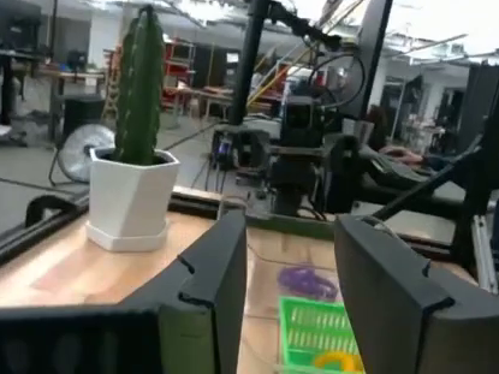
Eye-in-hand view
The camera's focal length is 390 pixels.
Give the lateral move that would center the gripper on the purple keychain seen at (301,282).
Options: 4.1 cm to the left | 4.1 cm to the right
4.1 cm to the right
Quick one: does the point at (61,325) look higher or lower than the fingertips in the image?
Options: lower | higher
lower
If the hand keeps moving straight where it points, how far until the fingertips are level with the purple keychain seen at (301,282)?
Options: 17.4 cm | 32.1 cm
32.1 cm
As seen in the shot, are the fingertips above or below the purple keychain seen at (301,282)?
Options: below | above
above
